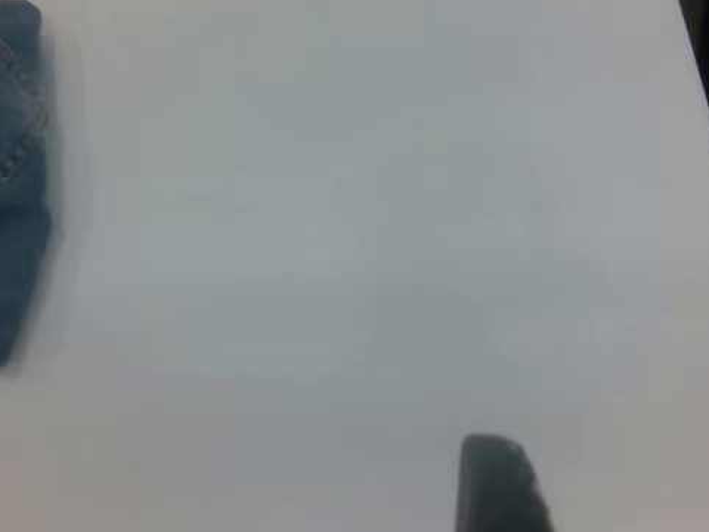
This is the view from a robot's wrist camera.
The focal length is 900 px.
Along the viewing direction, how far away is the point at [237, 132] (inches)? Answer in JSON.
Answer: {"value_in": 20.5}
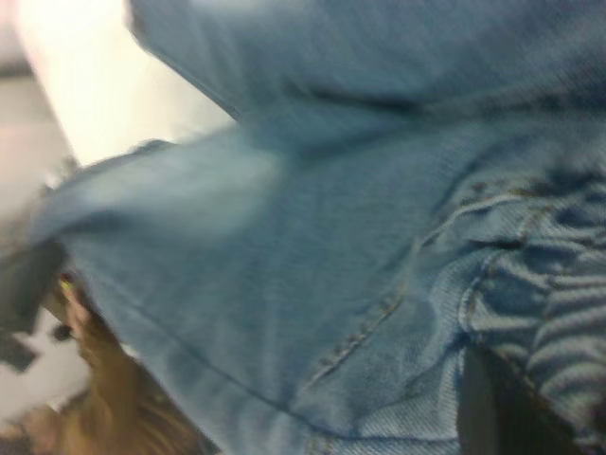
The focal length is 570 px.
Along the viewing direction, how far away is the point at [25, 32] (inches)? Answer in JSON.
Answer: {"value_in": 31.7}
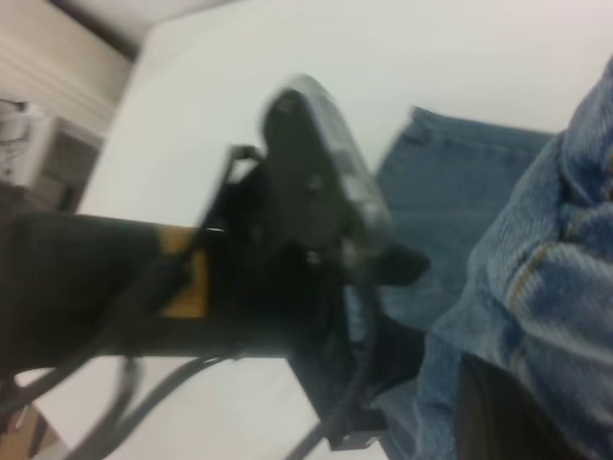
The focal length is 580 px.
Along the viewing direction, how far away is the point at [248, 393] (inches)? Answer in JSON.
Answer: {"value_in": 19.3}
